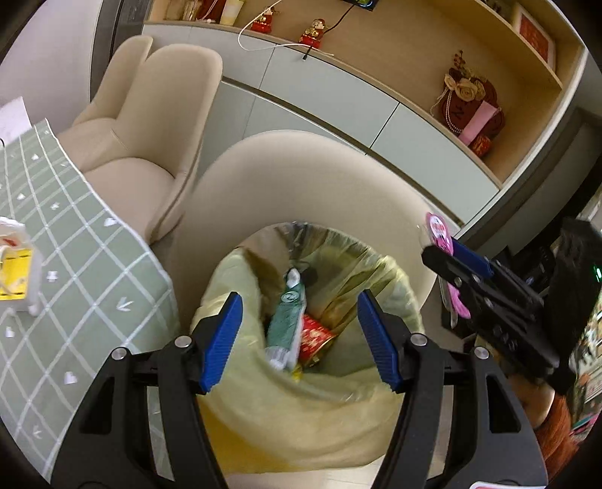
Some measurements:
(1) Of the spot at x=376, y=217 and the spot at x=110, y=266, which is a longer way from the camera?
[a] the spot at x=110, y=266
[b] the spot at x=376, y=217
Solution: [b]
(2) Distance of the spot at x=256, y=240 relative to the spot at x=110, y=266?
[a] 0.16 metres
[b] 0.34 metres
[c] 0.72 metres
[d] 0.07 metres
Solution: [a]
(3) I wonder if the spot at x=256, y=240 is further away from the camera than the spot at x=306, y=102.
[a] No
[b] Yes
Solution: [a]
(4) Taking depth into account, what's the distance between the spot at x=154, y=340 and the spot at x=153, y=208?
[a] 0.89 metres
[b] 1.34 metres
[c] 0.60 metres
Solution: [c]
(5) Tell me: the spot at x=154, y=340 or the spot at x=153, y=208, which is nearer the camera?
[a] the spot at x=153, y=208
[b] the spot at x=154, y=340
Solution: [b]
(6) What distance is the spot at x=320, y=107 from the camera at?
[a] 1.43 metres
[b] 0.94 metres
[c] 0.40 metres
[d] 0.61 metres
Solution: [d]
